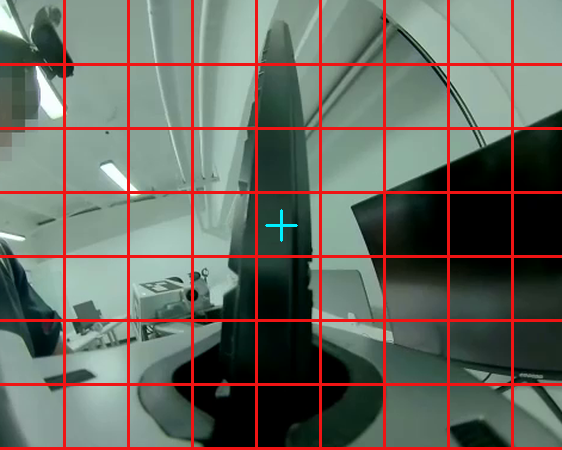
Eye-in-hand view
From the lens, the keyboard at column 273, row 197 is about eight centimetres away.
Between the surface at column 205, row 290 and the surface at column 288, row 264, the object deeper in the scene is the surface at column 205, row 290.
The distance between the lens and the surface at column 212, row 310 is twenty centimetres.
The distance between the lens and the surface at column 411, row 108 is fifty-two centimetres.
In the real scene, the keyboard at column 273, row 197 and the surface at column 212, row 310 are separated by nineteen centimetres, point to point.
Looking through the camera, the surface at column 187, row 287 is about twenty centimetres away.
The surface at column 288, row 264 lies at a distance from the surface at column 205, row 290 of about twenty centimetres.
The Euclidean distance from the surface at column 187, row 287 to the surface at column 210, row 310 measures four centimetres.
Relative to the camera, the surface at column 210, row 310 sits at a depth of twenty centimetres.
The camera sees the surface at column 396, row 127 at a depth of fifty-nine centimetres.
